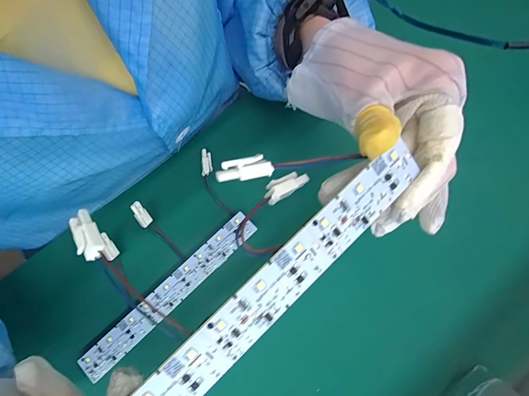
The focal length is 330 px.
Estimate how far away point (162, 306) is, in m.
0.293
